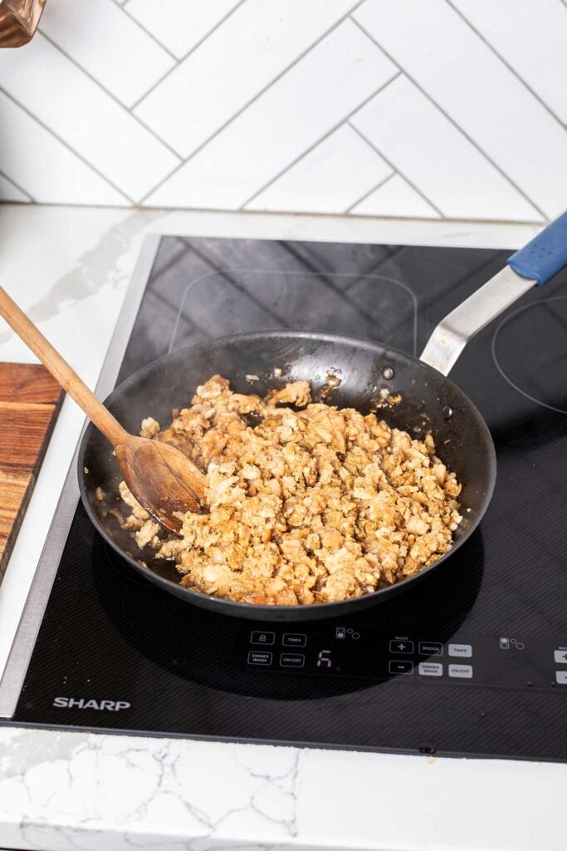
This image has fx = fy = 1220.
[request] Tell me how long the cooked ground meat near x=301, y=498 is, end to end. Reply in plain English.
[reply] The overall length of the cooked ground meat near x=301, y=498 works out to 0.23 m.
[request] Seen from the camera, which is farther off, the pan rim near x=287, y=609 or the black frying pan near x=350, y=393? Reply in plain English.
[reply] Comparing how far the pan rim near x=287, y=609 and the black frying pan near x=350, y=393 are from the camera, the farther is the black frying pan.
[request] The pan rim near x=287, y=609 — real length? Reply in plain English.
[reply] From one end to the other, the pan rim near x=287, y=609 is roughly 0.25 m.
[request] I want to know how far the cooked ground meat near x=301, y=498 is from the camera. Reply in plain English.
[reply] From the viewpoint of this photo, the cooked ground meat near x=301, y=498 is 0.83 m away.
